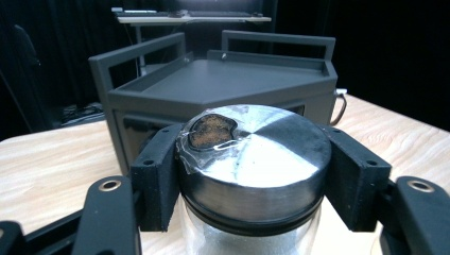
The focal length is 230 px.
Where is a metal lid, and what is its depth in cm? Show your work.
Pixel: (254, 150)
Opposite edges: (182, 167), (326, 167)
Size in pixels = 326 − 182 = 144 px
Actual size ≈ 4.7 cm
Distance from the camera = focal length × actual size / size in pixels = 230 × 4.7 / 144 = 7.5 cm
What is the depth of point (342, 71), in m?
1.411
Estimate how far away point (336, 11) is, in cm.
135.2
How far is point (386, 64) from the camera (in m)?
1.181
